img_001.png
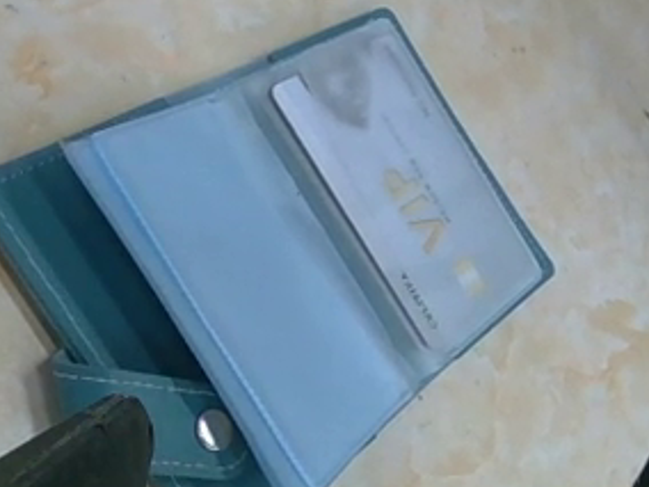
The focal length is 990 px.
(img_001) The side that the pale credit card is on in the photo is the right.
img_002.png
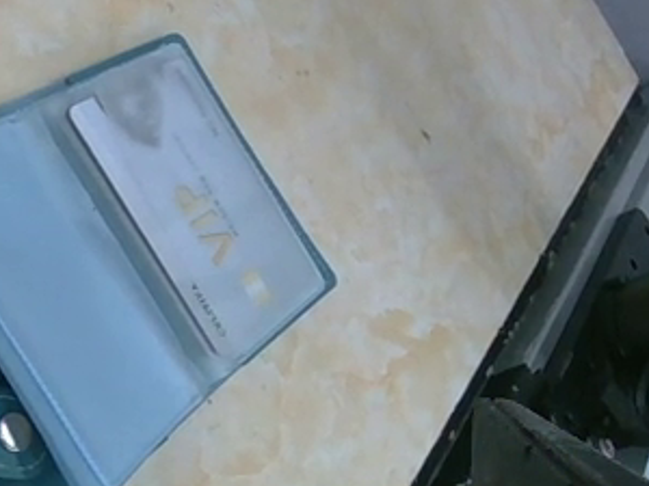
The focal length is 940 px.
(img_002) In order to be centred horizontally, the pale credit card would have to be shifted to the right.
